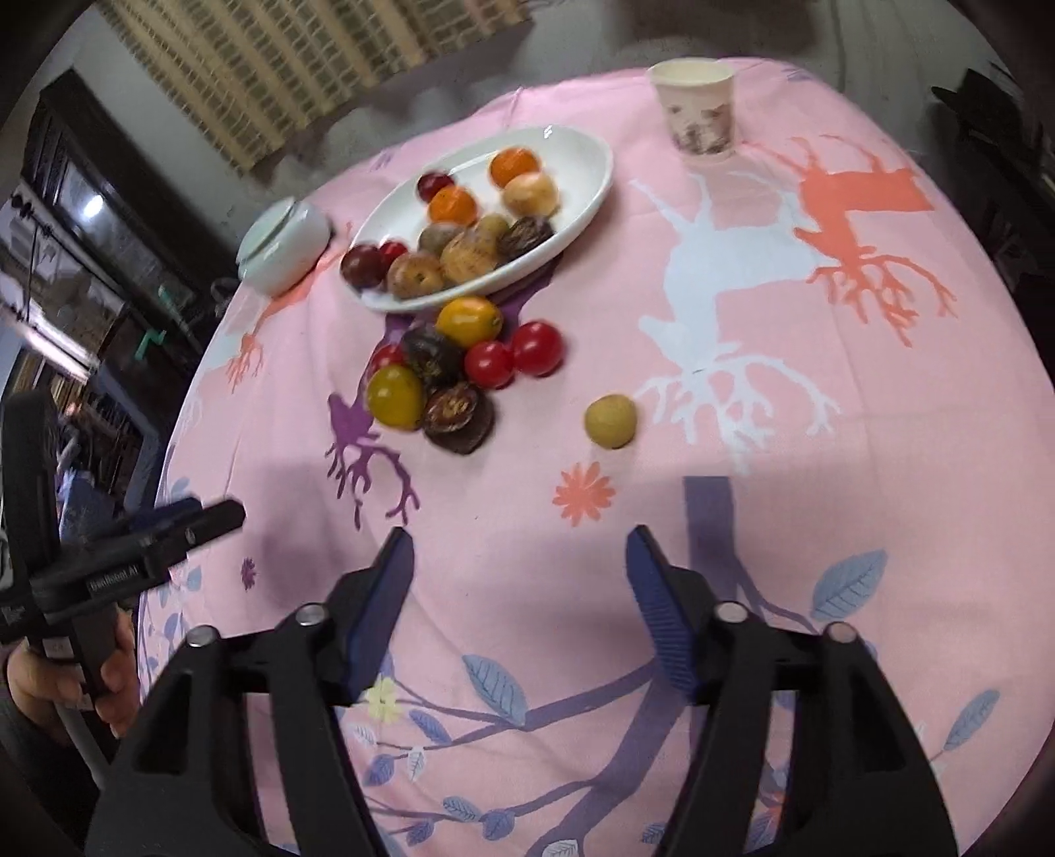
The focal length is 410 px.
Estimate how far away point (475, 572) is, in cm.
20.4
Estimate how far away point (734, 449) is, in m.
0.178
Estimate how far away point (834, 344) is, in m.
0.169
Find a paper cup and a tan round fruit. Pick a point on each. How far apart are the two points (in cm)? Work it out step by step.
Paper cup: pixel (697, 138), depth ≈ 24.2 cm
Tan round fruit: pixel (610, 420), depth ≈ 19.1 cm
Offset across the image ≈ 25.2 cm
Depth offset = 24.2 − 19.1 = 5.1 cm
Distance = √(offset across the image² + depth offset²) = √(25.2² + 5.1²) = 25.7 cm
